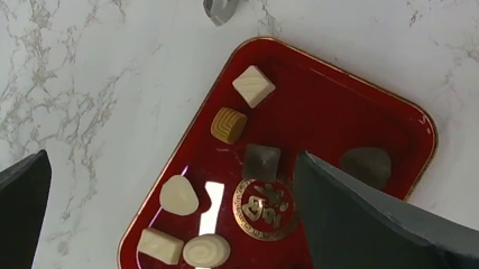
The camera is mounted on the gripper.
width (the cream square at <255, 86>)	2.4 centimeters.
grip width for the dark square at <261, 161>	2.6 centimeters.
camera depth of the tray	34.5 centimeters.
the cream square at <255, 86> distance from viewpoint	35.7 centimeters.
